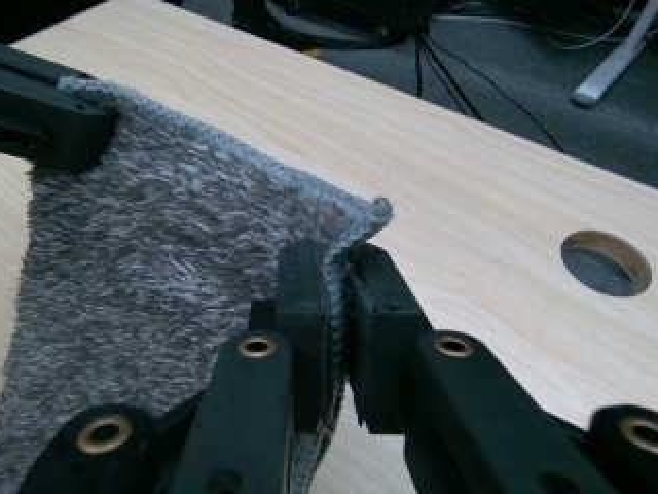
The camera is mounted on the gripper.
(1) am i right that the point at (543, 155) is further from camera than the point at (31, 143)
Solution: Yes.
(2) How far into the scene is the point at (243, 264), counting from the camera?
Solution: I'd say 3.9 inches.
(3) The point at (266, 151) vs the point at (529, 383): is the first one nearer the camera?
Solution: No.
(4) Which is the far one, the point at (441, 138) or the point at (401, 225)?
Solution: I'd go with the point at (441, 138).
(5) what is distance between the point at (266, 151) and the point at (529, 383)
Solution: I get 9.0 inches.
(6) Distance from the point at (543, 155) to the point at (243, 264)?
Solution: They're about 12.4 inches apart.
